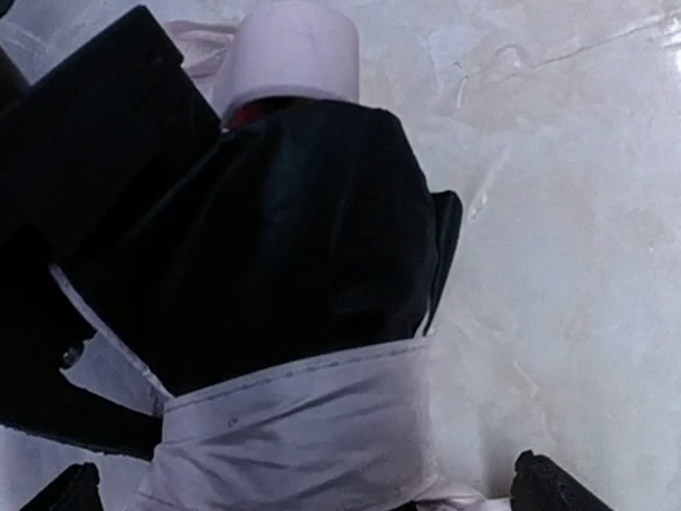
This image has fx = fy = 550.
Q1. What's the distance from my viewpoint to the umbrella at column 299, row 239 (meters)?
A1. It's about 0.085 m away.

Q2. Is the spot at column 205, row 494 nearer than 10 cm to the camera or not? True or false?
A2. True.

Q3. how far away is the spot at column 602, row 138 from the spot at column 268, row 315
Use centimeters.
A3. Roughly 8.9 cm.

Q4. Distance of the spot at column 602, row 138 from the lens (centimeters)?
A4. Somewhere near 11.9 cm.

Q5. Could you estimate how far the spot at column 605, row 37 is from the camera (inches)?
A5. About 4.8 in.

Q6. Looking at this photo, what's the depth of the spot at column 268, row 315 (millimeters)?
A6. I'd say 86 mm.

